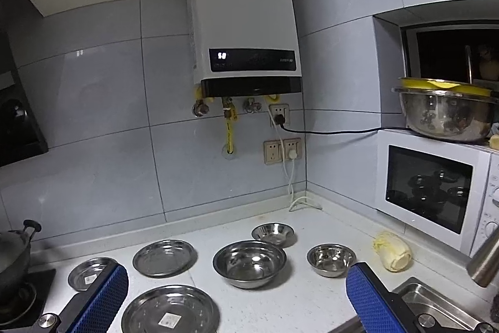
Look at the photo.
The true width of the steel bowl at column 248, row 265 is 198 mm.
